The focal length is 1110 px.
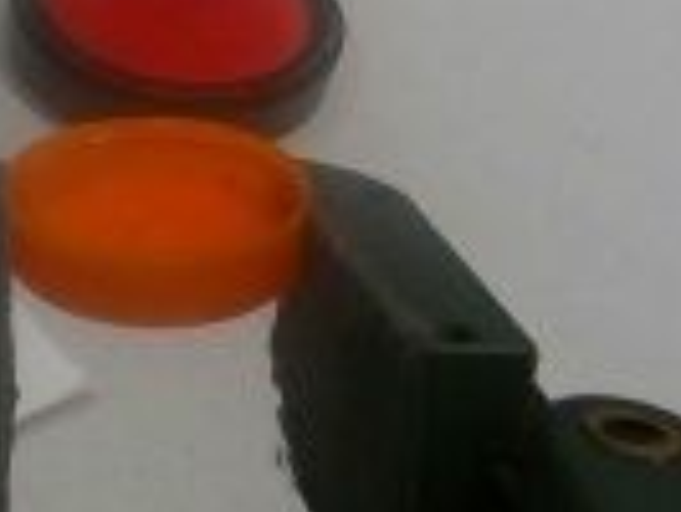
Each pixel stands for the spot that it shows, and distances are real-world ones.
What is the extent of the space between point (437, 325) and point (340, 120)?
0.508 ft

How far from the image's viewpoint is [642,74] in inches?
10.39

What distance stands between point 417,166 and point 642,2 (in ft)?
0.291

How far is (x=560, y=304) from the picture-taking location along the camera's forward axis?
212 millimetres

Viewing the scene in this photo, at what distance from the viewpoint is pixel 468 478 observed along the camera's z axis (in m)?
0.080

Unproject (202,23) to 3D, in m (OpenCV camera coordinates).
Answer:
(-0.027, -0.047, 0.221)

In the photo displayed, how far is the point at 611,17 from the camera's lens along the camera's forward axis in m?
0.276

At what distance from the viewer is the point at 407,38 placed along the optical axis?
0.253m

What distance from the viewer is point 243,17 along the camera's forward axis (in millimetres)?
224

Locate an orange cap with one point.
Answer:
[156,212]

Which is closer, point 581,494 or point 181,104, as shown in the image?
point 581,494

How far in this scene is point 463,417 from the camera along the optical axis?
78 millimetres

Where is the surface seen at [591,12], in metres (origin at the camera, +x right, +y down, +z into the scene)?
(0.055, -0.056, 0.276)

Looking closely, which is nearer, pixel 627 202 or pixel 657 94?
pixel 627 202

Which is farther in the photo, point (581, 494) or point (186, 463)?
point (186, 463)

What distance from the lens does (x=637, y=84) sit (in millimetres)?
261
